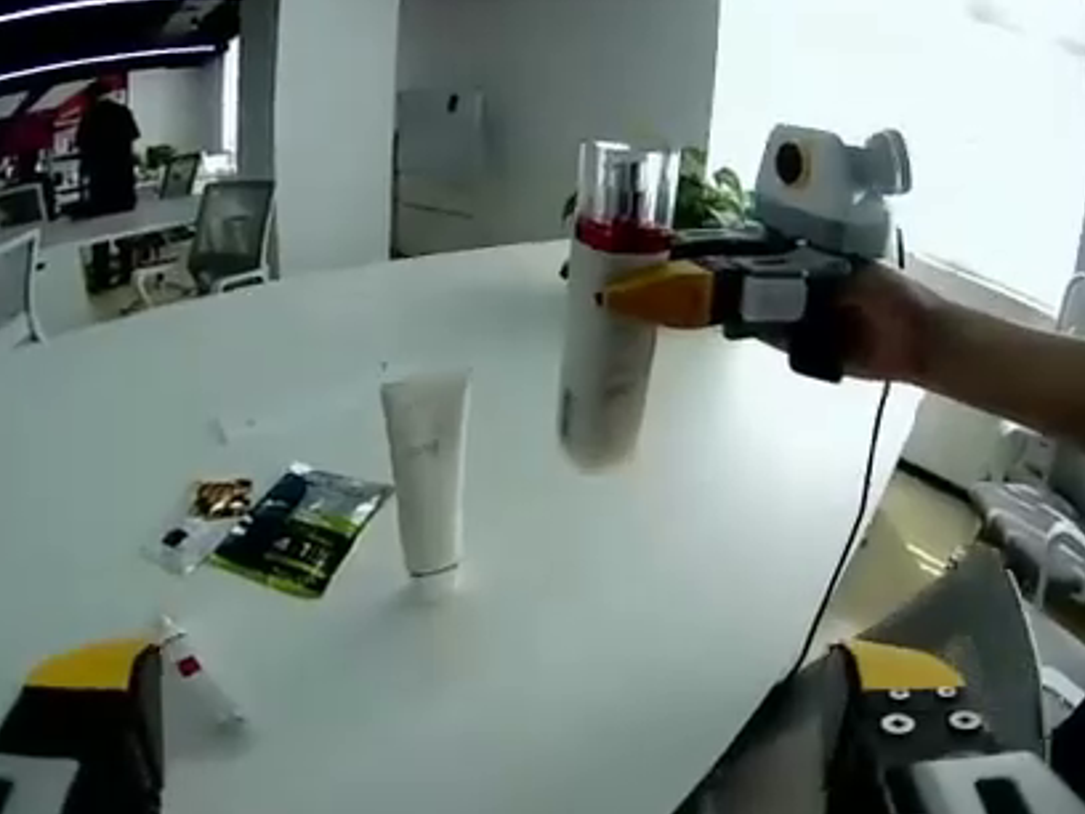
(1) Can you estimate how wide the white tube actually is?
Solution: 1.9 in
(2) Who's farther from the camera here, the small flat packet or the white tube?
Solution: The small flat packet
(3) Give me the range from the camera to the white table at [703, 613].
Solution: 16.2 in
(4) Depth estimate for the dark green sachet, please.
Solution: 18.6 in
